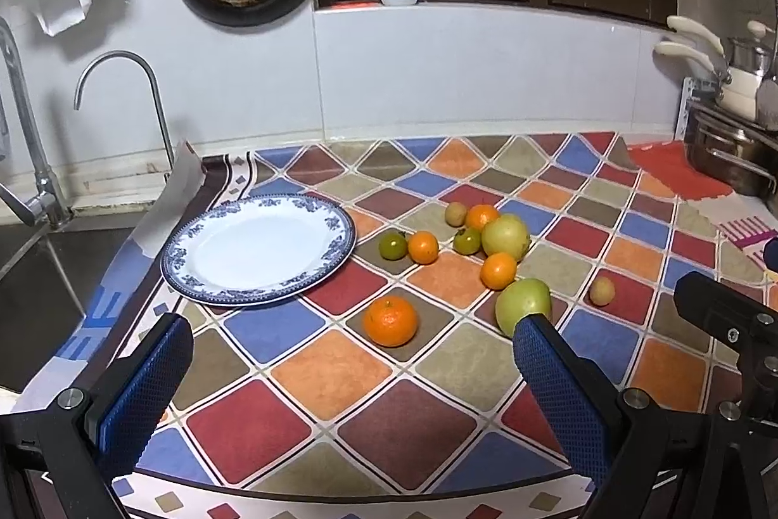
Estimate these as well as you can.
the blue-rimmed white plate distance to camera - 42.4 centimeters
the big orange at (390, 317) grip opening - 4.1 centimeters
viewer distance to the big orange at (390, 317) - 28.5 centimeters
